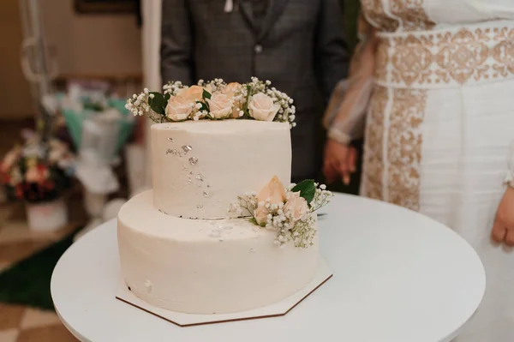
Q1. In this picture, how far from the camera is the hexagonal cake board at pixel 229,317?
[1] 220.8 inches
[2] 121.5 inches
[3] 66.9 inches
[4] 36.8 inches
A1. [4]

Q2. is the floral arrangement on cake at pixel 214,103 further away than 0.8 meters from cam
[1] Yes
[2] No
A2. [1]

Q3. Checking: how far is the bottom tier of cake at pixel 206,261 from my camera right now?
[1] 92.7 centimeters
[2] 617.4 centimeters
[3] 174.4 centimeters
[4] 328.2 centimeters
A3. [1]

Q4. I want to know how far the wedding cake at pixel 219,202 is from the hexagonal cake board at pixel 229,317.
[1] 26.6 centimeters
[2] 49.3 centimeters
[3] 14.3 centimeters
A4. [3]

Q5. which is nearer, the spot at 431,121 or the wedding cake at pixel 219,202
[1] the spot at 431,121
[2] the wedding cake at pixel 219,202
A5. [2]

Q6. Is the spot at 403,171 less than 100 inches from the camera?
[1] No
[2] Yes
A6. [2]

